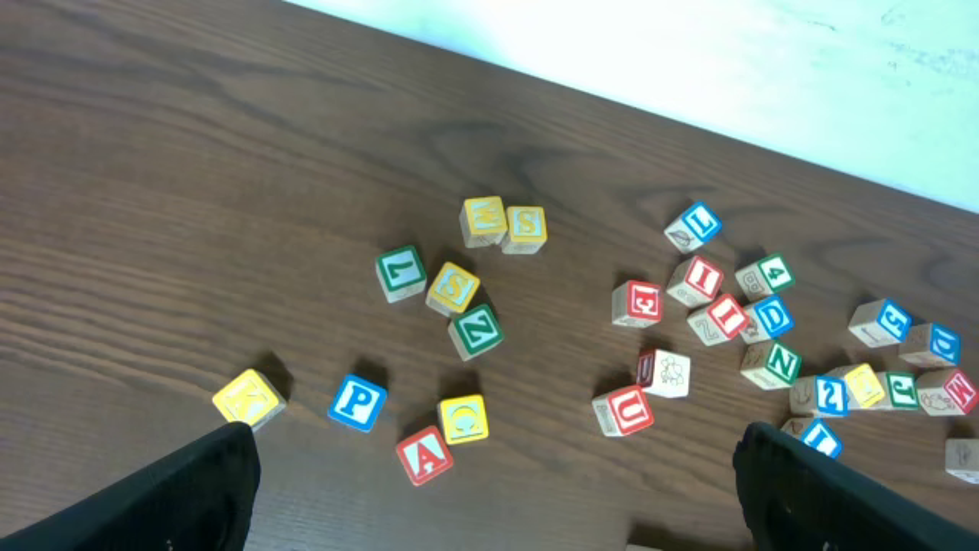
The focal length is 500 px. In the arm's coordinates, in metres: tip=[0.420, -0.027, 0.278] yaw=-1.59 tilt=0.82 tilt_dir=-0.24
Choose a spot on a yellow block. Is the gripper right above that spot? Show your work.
Yellow block: pixel (462, 417)
Spot straight below the gripper: (405, 451)
Gap right in the picture ≈ 0.038 m
Gap up in the picture ≈ 0.023 m
Picture right, in the arm's axes = (cos(yaw), sin(yaw)) = (cos(-1.59), sin(-1.59)) = (-0.019, -1.000)
Picture up, in the arm's axes = (-sin(yaw), cos(yaw)) = (1.000, -0.019)
Move = gap right × picture right + gap up × picture up = 0.038 × (-0.019, -1.000) + 0.023 × (1.000, -0.019) = (0.022, -0.038) m
Target = tip + move = (0.420, -0.027) + (0.022, -0.038) = (0.442, -0.065) m
Length of the move = √(0.022² + (-0.038)²) = 0.044 m
Lined up (within 0.02 m)? 0.044 ≥ 0.02, so no
